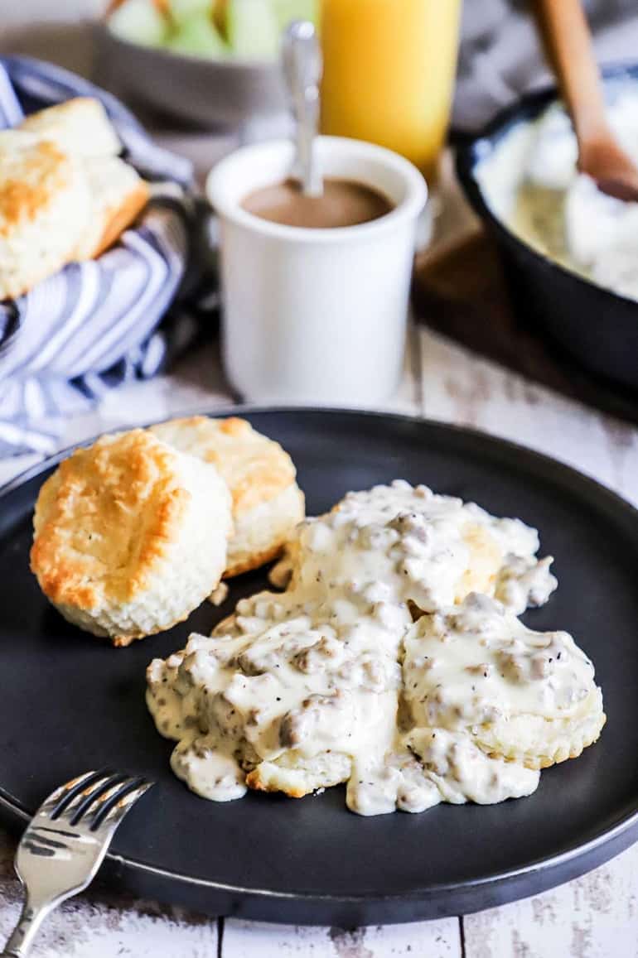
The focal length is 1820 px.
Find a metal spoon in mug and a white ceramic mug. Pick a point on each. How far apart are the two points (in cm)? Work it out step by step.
Metal spoon in mug: pixel (305, 98), depth ~ 71.7 cm
White ceramic mug: pixel (316, 281), depth ~ 69.8 cm
Difference across the image ~ 7.4 cm
Depth difference = 71.7 - 69.8 = 1.9 cm
Distance = sqrt(difference across the image**2 + depth difference**2) = sqrt(7.4**2 + 1.9**2) = 7.6 cm
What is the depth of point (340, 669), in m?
0.554
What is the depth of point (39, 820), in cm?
53.2
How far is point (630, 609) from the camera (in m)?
0.616
